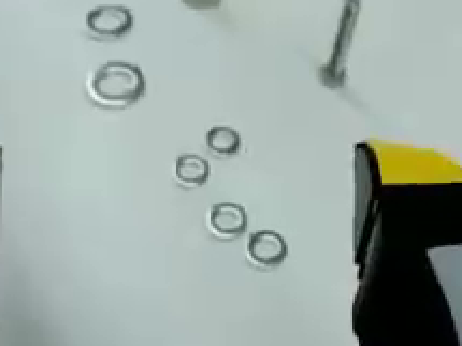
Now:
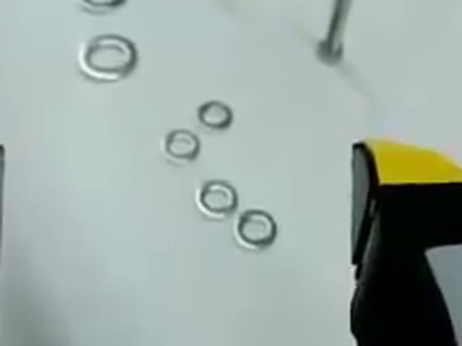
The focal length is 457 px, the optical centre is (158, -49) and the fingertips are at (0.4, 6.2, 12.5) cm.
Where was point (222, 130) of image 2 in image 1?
[230, 154]
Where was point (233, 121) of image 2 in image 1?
[240, 146]
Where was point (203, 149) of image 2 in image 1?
[212, 173]
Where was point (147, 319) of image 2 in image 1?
[157, 335]
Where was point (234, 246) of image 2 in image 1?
[244, 265]
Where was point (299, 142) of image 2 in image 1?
[306, 165]
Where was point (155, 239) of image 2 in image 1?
[166, 260]
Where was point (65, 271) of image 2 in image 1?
[67, 287]
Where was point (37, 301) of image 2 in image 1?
[39, 314]
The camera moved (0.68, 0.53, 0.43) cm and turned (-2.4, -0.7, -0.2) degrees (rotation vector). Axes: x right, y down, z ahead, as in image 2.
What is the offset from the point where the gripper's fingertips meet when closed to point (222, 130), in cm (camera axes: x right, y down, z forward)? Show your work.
Same point in image 1: (230, 154)
Lens distortion: too large to triangulate
Depth by eye ≈ 21.2 cm
Right of the camera ≈ 3.1 cm
Down from the camera ≈ 8.8 cm
From the fingertips = (right, down, depth) - fingertips = (3.1, 8.8, 21.2) - (0.4, 6.2, 12.5) = (2.7, 2.6, 8.7) cm
Between the fingers? no
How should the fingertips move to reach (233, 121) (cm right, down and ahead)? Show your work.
Same point in image 1: (240, 146)
Lens distortion: too large to triangulate
Depth by eye ≈ 21.6 cm
Right of the camera ≈ 3.7 cm
Down from the camera ≈ 8.5 cm
From the fingertips = (right, down, depth) - fingertips = (3.7, 8.5, 21.6) - (0.4, 6.2, 12.5) = (3.3, 2.3, 9.1) cm
Between the fingers? no
